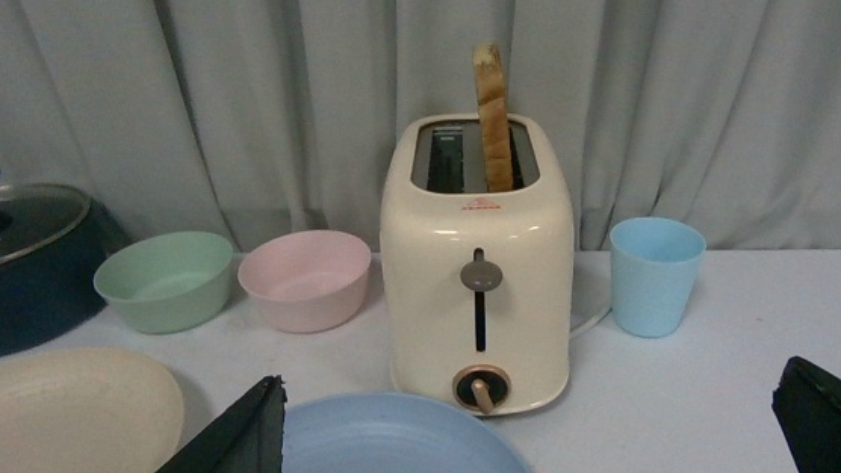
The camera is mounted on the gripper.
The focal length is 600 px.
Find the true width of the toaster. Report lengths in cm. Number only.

12.2

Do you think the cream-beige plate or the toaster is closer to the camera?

toaster

